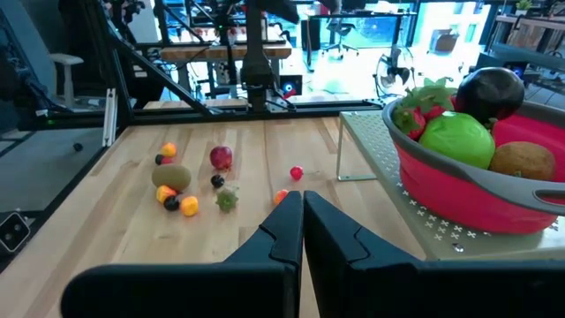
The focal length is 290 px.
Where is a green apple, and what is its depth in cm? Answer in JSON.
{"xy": [455, 137], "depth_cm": 25.5}
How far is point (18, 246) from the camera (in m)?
0.407
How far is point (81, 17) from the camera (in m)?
0.683
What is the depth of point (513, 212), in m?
0.222
